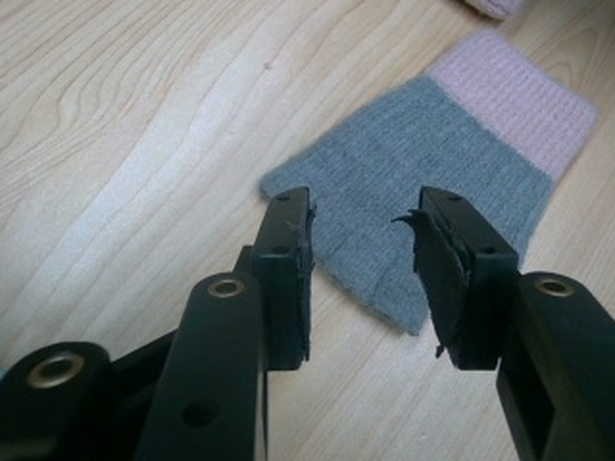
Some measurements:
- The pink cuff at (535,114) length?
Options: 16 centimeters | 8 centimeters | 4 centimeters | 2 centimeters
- 8 centimeters
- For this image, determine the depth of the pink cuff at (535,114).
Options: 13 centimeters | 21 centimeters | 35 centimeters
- 21 centimeters
